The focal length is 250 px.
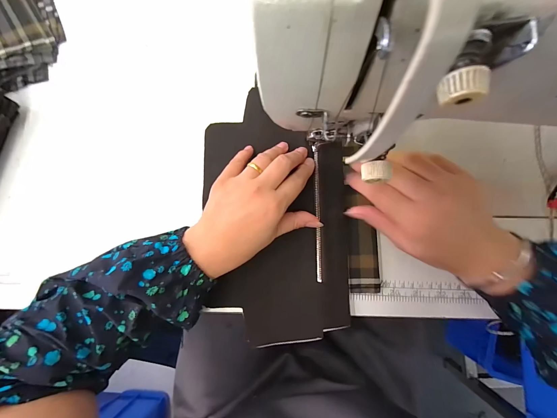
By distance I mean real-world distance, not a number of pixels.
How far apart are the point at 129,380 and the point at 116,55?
0.735m

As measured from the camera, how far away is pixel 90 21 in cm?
36.2

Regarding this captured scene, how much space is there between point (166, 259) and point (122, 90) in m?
0.339

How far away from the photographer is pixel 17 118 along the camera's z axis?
318mm

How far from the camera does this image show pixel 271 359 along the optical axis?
1.313 feet

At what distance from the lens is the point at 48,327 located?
0.743 ft

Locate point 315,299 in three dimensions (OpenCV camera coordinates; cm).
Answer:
(4.1, 10.2, 28.5)

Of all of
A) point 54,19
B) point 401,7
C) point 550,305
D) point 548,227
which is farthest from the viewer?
point 54,19

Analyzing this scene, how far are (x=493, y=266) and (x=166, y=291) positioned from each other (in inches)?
11.02

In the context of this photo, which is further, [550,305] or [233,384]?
[233,384]

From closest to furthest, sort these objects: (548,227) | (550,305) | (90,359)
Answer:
(550,305) → (90,359) → (548,227)

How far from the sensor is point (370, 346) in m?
0.428

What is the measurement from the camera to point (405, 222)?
0.217 m

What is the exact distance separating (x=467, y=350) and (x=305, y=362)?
1.988 ft

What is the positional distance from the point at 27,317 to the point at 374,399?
37.2 centimetres

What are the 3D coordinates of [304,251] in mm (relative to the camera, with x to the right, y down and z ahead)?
(30, 49, 293)

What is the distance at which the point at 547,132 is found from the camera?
28.5 cm

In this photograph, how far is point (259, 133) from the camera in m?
0.331

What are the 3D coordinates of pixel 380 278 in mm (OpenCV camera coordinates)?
(115, 78, 288)

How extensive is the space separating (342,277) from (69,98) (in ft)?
1.444

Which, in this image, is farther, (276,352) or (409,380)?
(409,380)

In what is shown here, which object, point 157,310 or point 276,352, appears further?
point 276,352
